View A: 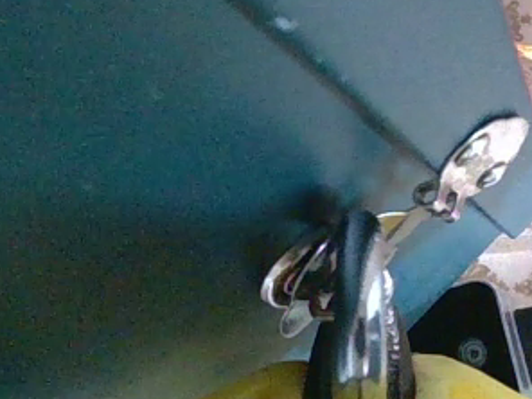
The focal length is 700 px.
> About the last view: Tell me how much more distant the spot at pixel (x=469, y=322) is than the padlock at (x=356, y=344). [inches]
5.3 in
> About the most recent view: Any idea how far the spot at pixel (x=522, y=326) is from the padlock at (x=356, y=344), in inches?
6.0 in
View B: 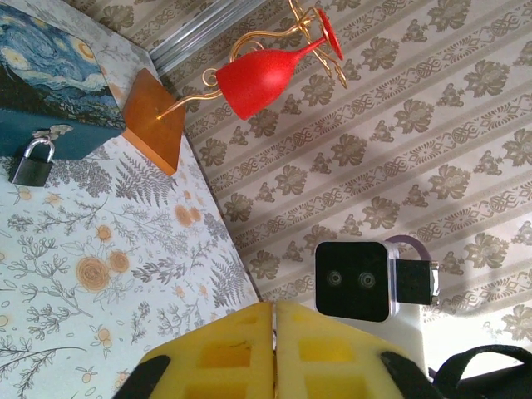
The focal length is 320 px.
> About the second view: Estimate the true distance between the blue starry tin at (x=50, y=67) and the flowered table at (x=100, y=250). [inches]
7.9 in
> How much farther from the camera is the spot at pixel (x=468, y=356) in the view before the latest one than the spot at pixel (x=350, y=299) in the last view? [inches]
1.2 in
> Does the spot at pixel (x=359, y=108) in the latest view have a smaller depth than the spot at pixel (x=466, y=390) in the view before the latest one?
no
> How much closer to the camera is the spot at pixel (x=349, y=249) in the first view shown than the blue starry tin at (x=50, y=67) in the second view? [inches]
9.7 in
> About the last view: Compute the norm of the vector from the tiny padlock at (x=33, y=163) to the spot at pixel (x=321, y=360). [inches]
13.8 in
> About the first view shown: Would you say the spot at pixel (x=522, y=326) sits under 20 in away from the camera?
yes
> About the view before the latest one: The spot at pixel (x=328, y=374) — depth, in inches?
3.1 in
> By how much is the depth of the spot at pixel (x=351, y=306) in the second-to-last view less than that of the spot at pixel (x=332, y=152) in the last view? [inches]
23.4 in
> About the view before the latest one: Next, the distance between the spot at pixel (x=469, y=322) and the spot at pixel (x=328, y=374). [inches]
5.4 in
